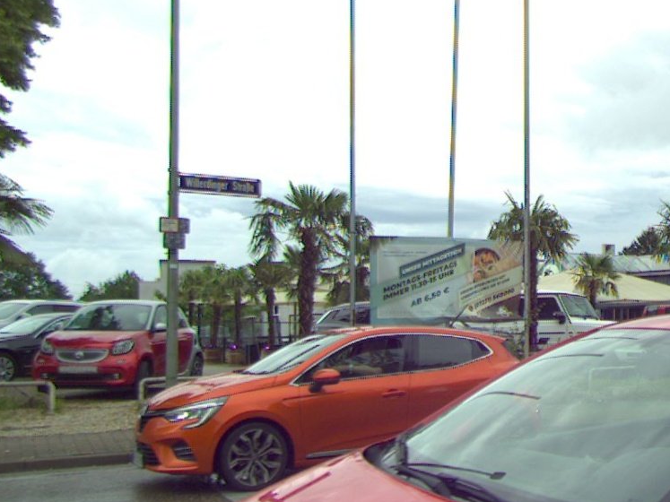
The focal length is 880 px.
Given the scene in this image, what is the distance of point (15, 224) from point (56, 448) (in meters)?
4.54

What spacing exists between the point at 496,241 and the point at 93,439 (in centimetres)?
762

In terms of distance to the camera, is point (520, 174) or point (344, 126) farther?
point (520, 174)

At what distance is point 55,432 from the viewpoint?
36.5 feet

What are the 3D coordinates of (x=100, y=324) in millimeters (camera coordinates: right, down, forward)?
(-3533, 1112, 14670)

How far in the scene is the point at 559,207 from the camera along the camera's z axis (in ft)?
53.2

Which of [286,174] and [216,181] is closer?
[216,181]

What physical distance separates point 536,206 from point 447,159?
87.4 inches

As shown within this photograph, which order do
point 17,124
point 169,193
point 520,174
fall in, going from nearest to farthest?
point 169,193
point 520,174
point 17,124

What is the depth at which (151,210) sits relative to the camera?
40.5ft

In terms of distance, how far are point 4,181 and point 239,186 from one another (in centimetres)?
328

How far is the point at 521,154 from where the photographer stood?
616 inches

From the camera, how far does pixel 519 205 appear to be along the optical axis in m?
15.8

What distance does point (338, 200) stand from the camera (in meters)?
15.0

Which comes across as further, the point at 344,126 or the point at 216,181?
the point at 344,126

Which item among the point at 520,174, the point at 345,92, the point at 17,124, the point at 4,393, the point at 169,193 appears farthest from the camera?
the point at 17,124

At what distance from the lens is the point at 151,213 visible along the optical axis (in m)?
12.4

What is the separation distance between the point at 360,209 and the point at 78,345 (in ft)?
15.6

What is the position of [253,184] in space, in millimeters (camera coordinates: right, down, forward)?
(-1080, -901, 13089)

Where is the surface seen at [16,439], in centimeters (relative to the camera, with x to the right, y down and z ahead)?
(-349, 206, 1075)

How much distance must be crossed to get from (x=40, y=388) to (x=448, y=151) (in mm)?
7138

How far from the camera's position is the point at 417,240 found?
14.8 metres

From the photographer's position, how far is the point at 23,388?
1510 centimetres
